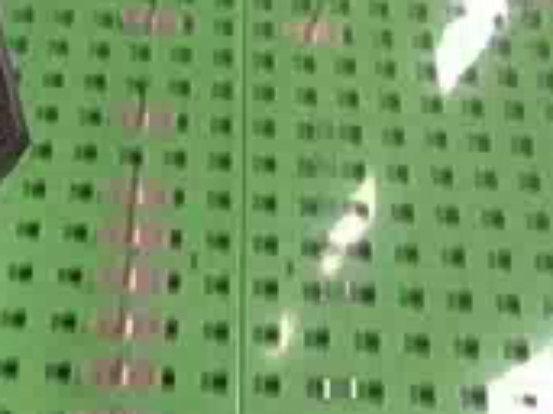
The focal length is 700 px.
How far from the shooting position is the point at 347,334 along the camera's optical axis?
0.703 meters

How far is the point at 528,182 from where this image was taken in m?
0.837

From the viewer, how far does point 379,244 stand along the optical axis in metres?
0.761

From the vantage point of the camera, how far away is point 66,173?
0.739 metres

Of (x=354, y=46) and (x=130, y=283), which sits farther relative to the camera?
(x=354, y=46)

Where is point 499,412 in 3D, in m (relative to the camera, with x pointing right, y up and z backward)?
(0.207, -0.195, -0.692)

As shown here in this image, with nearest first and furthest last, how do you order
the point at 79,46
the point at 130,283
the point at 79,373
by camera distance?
the point at 79,373, the point at 130,283, the point at 79,46

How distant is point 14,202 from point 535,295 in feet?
1.805

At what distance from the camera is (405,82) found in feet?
2.883

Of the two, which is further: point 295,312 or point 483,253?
point 483,253

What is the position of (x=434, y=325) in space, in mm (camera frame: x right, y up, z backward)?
(154, -119, -725)

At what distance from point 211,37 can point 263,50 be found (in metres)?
0.066

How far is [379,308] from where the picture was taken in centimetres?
72.4

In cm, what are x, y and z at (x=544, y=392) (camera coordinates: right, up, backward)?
(25.4, -18.0, -71.1)

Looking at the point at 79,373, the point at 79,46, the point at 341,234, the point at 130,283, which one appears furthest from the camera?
the point at 79,46

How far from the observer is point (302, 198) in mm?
773

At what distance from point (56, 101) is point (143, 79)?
0.107m

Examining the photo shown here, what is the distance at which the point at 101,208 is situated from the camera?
0.725m

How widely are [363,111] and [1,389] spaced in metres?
0.508

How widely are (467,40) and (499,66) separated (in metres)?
0.052

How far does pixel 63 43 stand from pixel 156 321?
1.234ft

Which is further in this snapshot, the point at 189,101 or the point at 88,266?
the point at 189,101

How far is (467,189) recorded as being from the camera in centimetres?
81.5
